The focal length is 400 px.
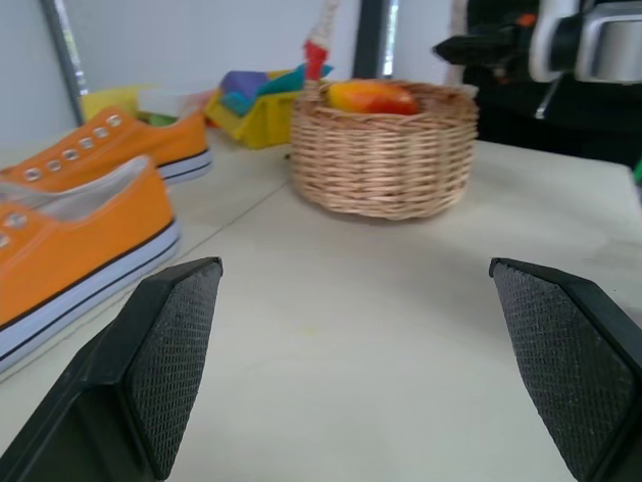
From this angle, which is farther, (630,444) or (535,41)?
(535,41)

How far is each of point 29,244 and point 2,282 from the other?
0.029 meters

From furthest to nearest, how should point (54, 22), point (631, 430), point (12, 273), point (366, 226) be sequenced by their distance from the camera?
point (54, 22) → point (366, 226) → point (12, 273) → point (631, 430)

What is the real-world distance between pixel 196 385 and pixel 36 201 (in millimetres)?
273

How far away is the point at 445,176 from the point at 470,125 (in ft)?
0.181

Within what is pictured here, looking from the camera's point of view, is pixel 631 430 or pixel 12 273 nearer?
pixel 631 430

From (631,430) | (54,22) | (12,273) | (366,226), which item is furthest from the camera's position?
(54,22)

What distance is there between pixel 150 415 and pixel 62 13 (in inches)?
39.90

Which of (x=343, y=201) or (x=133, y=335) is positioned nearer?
(x=133, y=335)

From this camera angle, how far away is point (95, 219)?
11.41 inches

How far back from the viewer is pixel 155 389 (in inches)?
2.59

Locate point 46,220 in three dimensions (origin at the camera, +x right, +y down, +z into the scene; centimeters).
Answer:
(-18.6, -1.4, 27.0)

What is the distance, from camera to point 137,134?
1.369 feet

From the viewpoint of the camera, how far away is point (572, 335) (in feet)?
0.234

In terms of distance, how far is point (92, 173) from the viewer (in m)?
0.382

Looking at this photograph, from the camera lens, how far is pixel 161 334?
0.068 metres

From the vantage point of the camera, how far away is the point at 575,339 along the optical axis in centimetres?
7.0

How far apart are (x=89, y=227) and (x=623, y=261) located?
1.464 feet

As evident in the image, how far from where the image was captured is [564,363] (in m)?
0.074

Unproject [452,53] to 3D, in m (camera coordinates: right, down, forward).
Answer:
(0.122, -0.174, 0.372)

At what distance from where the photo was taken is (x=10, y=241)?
9.85 inches

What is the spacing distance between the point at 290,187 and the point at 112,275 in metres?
0.233

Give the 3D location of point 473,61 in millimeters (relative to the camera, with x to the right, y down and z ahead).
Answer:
(138, -163, 364)
